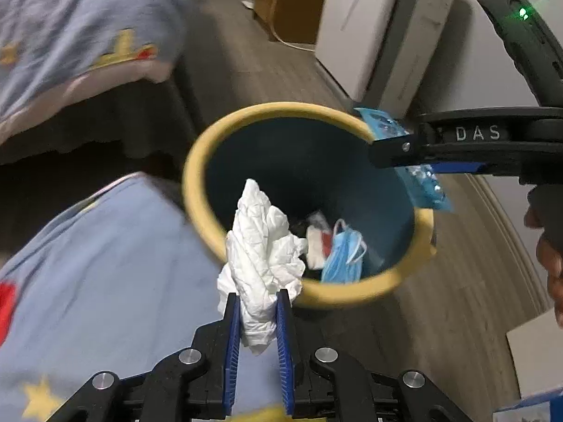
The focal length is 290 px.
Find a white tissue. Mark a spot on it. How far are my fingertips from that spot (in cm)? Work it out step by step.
Where the fingertips would meet: at (259, 305), depth ~ 13.1 cm
White tissue: at (263, 252), depth ~ 13.8 cm
Ahead = object depth - fingertip depth = 13.8 - 13.1 = 0.7 cm
Right of the fingertips ~ 0.2 cm
Down from the fingertips ~ -2.5 cm
Total distance = sqrt(ahead**2 + right**2 + down**2) = sqrt(0.7**2 + 0.2**2 + (-2.5)**2) = 2.6 cm
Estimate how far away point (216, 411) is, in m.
0.06
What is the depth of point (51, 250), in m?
0.22
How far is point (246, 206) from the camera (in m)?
0.15
